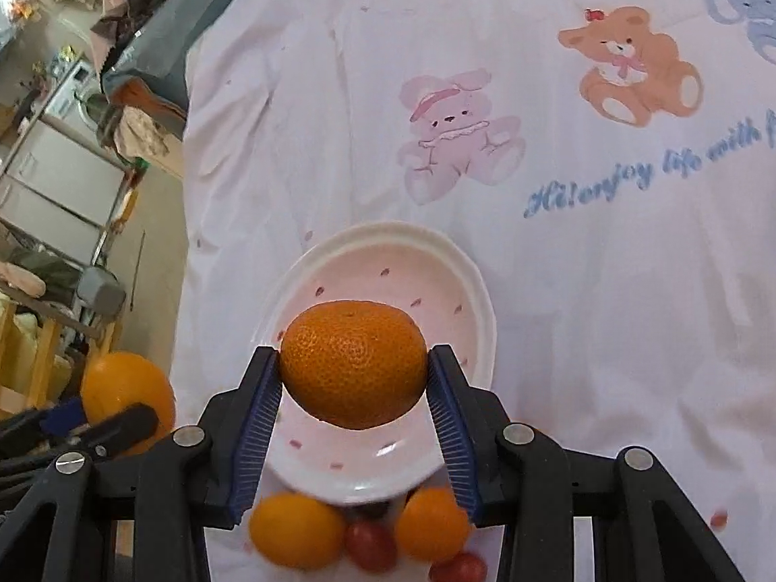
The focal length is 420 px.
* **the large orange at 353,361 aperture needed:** 1.6 inches
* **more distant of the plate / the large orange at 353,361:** The plate
